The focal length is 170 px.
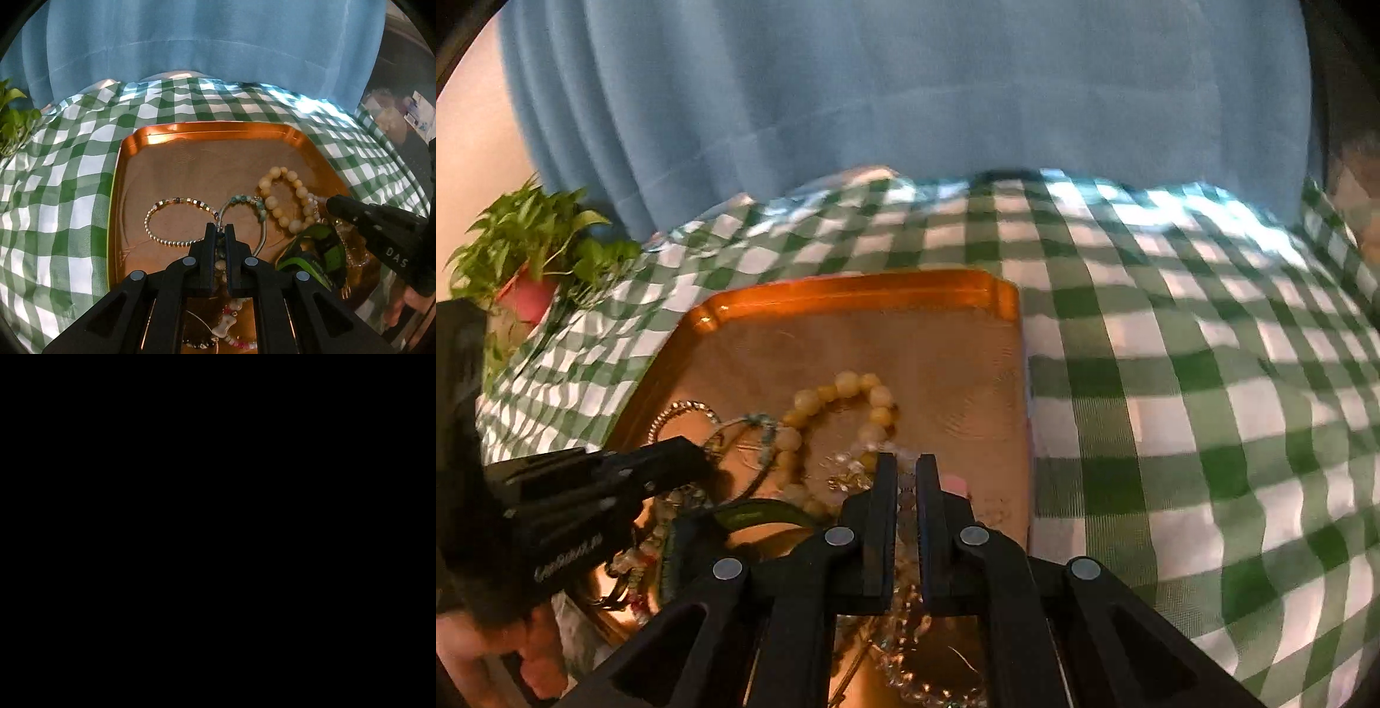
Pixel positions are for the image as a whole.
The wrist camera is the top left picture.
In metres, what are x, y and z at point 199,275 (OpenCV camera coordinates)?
(-0.010, 0.045, 0.074)

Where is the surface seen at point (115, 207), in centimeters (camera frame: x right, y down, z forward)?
(-8.9, 2.0, 12.4)

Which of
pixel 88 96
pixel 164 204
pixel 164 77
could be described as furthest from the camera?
pixel 164 77

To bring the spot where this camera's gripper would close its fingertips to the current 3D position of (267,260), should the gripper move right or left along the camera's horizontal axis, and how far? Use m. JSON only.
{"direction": "right", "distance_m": 0.040}

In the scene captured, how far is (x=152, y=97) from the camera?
0.858ft

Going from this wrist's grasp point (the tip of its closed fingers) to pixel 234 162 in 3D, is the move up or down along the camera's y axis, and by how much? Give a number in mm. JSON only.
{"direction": "up", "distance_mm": 59}

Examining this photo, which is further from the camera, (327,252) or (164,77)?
(164,77)

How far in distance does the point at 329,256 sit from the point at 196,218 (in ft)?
0.394

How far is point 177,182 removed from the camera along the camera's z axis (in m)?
0.163

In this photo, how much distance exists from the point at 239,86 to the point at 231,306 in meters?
0.389

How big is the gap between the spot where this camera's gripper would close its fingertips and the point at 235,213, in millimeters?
26

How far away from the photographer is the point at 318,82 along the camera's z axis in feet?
1.016

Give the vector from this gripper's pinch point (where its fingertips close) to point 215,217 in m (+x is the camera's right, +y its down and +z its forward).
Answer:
(-0.002, -0.006, 0.013)

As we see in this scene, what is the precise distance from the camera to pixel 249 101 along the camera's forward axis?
0.960 feet

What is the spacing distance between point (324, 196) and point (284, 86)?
0.971 feet

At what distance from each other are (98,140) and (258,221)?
20.7cm

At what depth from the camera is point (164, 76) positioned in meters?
0.328

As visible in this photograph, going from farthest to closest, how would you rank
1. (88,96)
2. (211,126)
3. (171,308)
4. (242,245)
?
1. (88,96)
2. (211,126)
3. (242,245)
4. (171,308)

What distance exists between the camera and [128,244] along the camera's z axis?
0.380 feet

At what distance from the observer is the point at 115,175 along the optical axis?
5.15 inches

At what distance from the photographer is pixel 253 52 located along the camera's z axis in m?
0.261

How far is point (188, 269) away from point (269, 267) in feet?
0.131

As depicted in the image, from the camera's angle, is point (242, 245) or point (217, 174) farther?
point (217, 174)

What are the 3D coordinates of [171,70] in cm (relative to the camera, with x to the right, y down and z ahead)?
(-11.2, -27.5, 32.4)

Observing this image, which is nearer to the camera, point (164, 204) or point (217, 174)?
point (164, 204)

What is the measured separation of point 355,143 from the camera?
281 millimetres

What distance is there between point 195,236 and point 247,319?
7.9 centimetres
